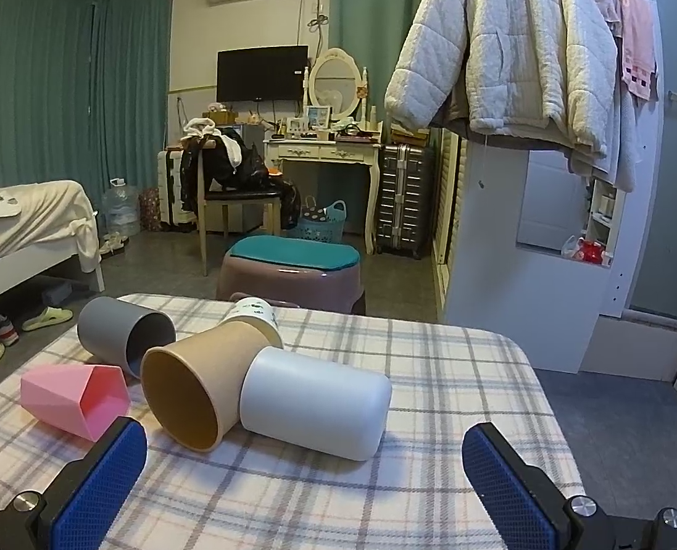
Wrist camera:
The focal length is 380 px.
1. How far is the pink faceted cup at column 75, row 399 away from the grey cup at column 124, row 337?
9 cm.
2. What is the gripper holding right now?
nothing
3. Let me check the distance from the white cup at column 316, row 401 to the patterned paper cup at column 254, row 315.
12 cm.
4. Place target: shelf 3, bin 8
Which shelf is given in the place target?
shelf 3
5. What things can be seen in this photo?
Several cups lie on a plaid cloth, with a stool, dressing table, chair, suitcases, bed, wall-mounted screen and hanging clothes behind them.
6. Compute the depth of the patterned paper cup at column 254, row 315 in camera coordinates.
34 cm.
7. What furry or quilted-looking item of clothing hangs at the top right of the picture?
jacket
